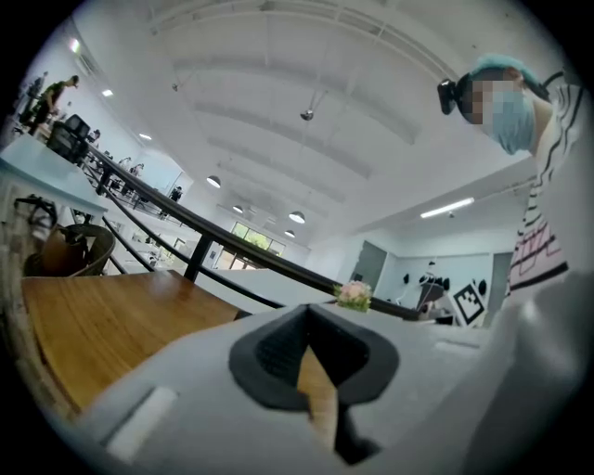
The distance from the camera to the surface at <285, 229> is 736 cm.
In this image, the depth of the surface at <263, 185> is roughly 566 cm.
From where the picture was taken, the surface at <425, 211> is about 157 cm away.
The real-world distance between the surface at <263, 185> and the surface at <371, 169> is approximately 426 cm.
Of the surface at <225, 311> and the surface at <371, 169>, the lower depth value goes to the surface at <225, 311>.
The surface at <216, 163> has a depth from the camera of 494 cm.
The vector from the surface at <225, 311> to the surface at <285, 229> has a length of 691 cm.
Seen from the camera, the surface at <329, 147> lies at a depth of 310 cm.
